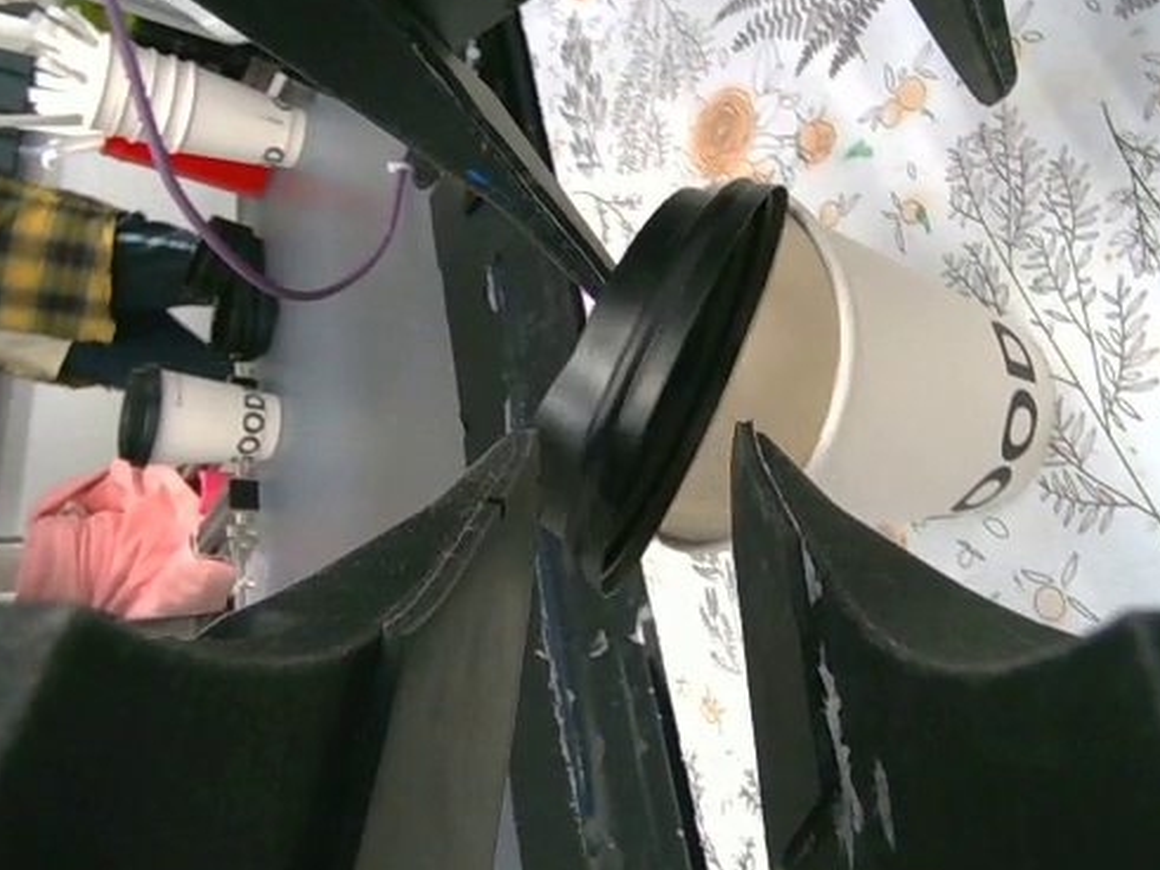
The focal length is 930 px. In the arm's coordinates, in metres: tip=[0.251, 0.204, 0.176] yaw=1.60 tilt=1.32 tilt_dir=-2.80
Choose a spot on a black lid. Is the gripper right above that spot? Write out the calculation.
Black lid: at (629, 407)
Going straight down, the gripper lands at: (1112, 519)
Error right in the picture ~ -0.012 m
Error up in the picture ~ 0.011 m
Picture right, in the arm's axes = (cos(yaw), sin(yaw)) = (cos(1.60), sin(1.60)) = (-0.029, 1.000)
Picture up, in the arm's axes = (-sin(yaw), cos(yaw)) = (-1.000, -0.029)
Move = error right * picture right + error up * picture up = -0.012 * (-0.029, 1.000) + 0.011 * (-1.000, -0.029) = (-0.011, -0.012) m
Goal = tip + move = (0.251, 0.204) + (-0.011, -0.012) = (0.240, 0.192) m
Distance to move = sqrt((-0.011)**2 + (-0.012)**2) = 0.016 m
Lined up (within 0.02 m)? 0.016 < 0.02, so yes
